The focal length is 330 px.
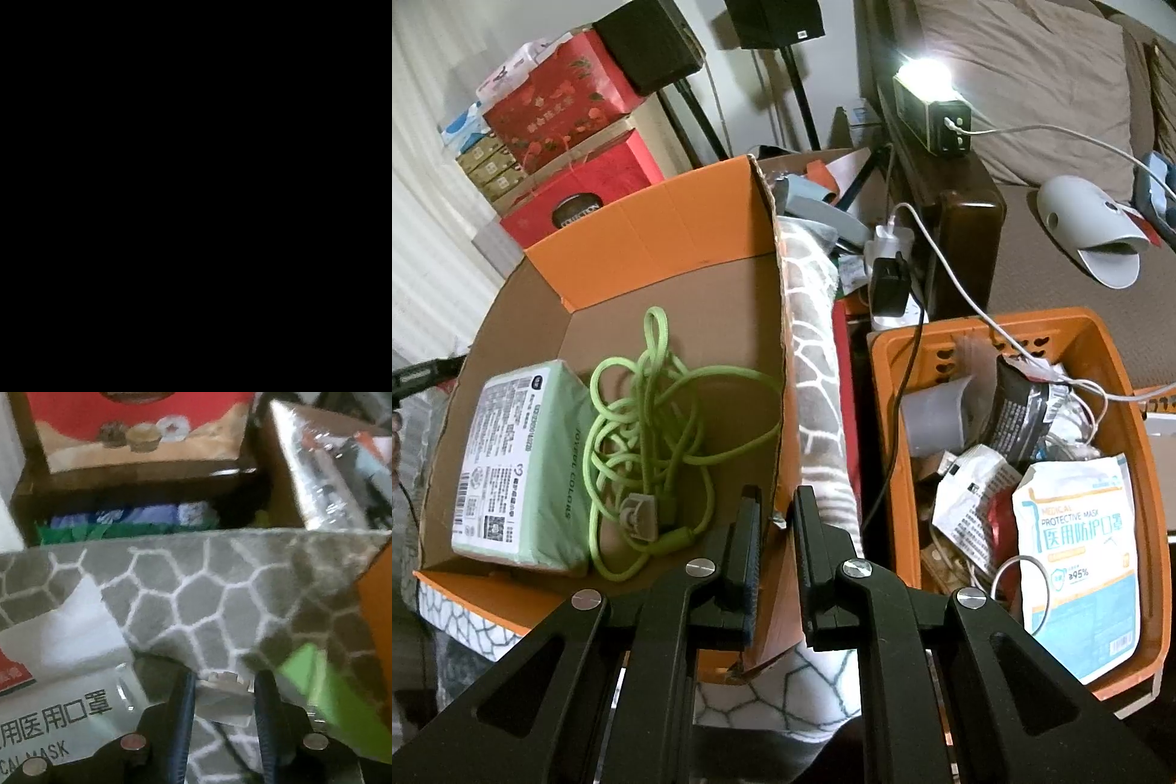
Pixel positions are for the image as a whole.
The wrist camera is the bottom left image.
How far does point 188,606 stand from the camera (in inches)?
7.65

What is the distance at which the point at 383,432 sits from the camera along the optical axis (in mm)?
593

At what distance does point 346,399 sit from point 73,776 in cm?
105.5

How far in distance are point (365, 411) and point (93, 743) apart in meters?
0.931

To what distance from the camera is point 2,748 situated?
12.4 centimetres

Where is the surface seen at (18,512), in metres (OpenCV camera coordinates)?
(-0.313, -0.134, 0.505)

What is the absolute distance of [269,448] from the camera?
0.534 metres

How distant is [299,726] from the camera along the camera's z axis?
8.2 cm

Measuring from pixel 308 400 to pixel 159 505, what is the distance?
68.1cm

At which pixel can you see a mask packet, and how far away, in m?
[13,706], 0.139 m

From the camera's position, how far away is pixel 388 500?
481mm

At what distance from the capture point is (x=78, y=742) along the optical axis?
13.3 cm

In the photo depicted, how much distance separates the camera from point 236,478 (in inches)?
21.46

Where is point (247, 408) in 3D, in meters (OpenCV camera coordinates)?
(0.074, -0.280, 0.452)

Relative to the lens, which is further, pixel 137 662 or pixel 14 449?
pixel 14 449

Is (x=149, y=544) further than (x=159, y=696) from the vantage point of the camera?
Yes

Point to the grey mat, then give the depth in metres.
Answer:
(225, 585), 0.203 metres

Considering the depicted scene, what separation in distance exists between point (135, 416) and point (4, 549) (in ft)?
0.910

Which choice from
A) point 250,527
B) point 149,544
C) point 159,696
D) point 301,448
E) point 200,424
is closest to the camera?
point 159,696
